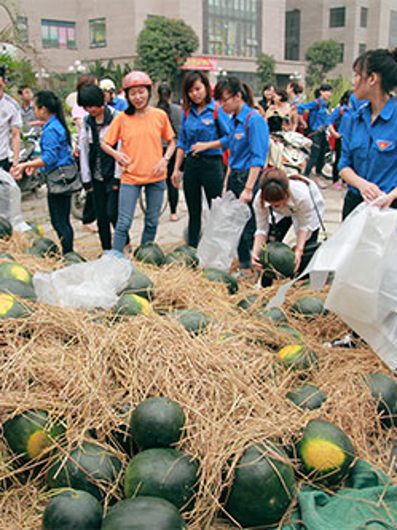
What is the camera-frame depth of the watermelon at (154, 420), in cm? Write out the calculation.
Edge pixels: (129, 423), (185, 423)
Actual size across the line of sight ≈ 24.9 cm
Size in pixels = 185 - 129 = 56 px
Focal length ≈ 540 px
Depth = focal length × actual size / size in pixels = 540 × 24.9 / 56 = 240.1 cm
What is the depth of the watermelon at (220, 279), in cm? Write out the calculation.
Edge pixels: (203, 269), (237, 291)
Actual size across the line of sight ≈ 33.3 cm
Size in pixels = √((237 - 203)² + (291 - 269)²) = 40 px
Depth = focal length × actual size / size in pixels = 540 × 33.3 / 40 = 449.6 cm
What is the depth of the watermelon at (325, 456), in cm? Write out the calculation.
Edge pixels: (326, 420), (326, 484)
Actual size across the line of sight ≈ 30.0 cm
Size in pixels = 484 - 420 = 64 px
Depth = focal length × actual size / size in pixels = 540 × 30.0 / 64 = 253.1 cm
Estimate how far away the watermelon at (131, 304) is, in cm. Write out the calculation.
Edge pixels: (115, 307), (152, 307)
Actual size across the line of sight ≈ 23.5 cm
Size in pixels = 152 - 115 = 37 px
Depth = focal length × actual size / size in pixels = 540 × 23.5 / 37 = 343.0 cm
